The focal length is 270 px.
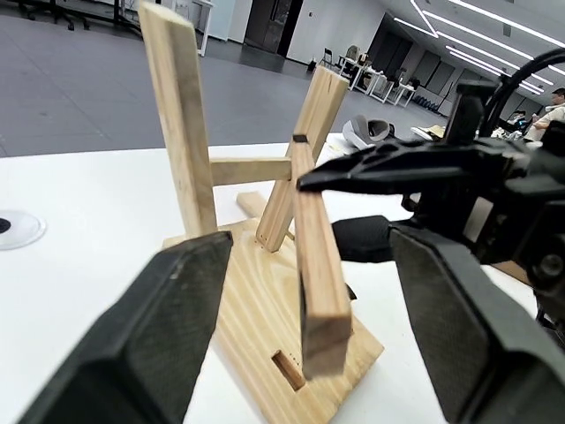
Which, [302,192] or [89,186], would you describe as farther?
[89,186]

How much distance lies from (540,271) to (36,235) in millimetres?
423

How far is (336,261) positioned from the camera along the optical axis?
0.098 m

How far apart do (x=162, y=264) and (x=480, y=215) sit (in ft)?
0.494

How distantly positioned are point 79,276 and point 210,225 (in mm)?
159

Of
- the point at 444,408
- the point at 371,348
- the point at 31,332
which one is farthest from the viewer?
the point at 371,348

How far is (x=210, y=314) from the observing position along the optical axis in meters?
0.082

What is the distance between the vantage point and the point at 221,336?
10.03 inches

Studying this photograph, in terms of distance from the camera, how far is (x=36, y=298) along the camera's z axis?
23.8 centimetres

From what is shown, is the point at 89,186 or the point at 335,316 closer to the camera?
the point at 335,316

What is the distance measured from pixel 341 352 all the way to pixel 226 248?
0.052m

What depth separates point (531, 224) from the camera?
0.128m

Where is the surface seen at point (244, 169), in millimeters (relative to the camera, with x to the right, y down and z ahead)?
(-47, -51, 237)

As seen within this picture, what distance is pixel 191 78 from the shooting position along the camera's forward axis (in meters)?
0.156

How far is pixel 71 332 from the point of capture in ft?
0.752

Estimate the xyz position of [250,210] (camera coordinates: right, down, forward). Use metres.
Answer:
(-0.080, -0.025, 0.445)

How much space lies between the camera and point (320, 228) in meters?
0.110
